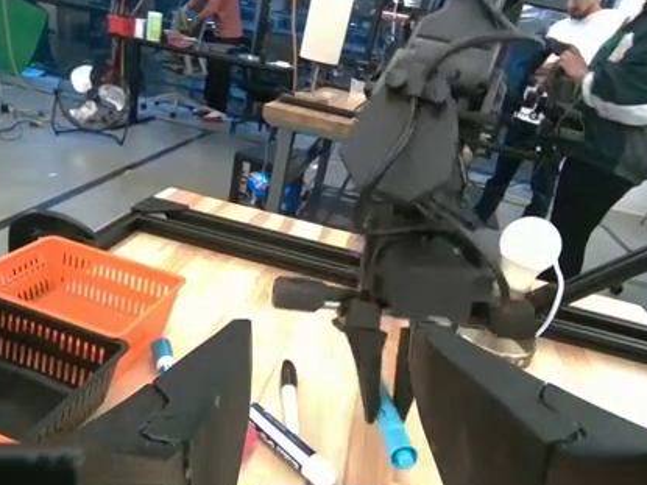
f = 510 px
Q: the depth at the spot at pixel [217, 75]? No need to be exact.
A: 457 centimetres or so.
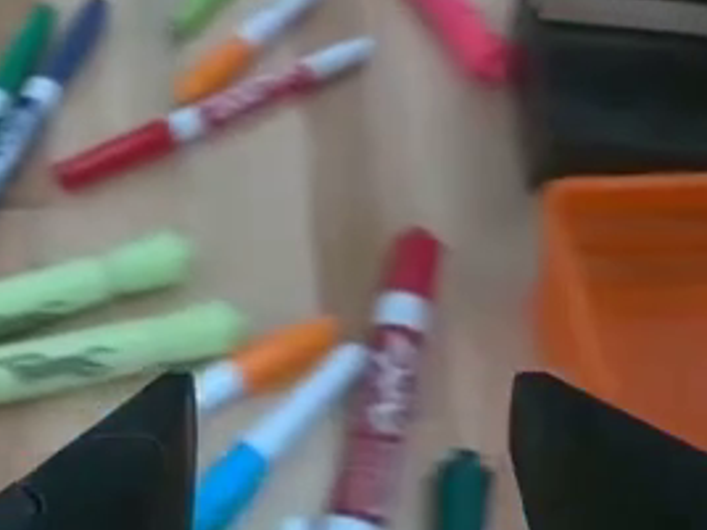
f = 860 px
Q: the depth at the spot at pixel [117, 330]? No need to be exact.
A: 26 centimetres or so.
